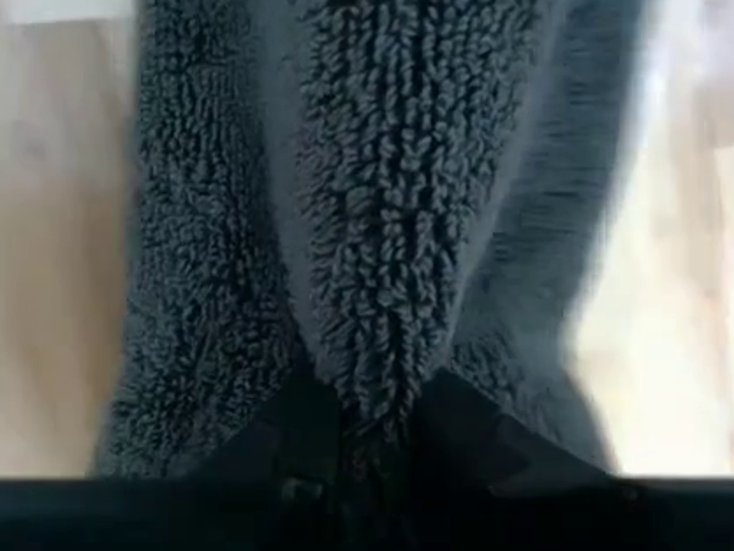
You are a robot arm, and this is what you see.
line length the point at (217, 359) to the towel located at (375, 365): 5 centimetres.
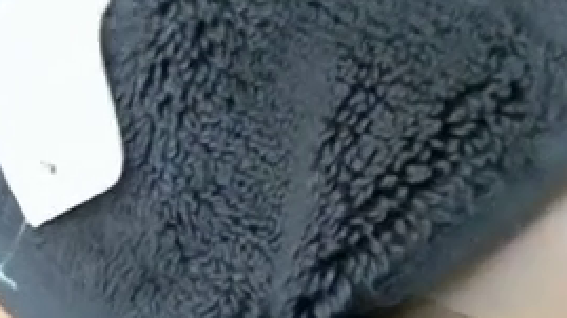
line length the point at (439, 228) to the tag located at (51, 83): 8 centimetres.
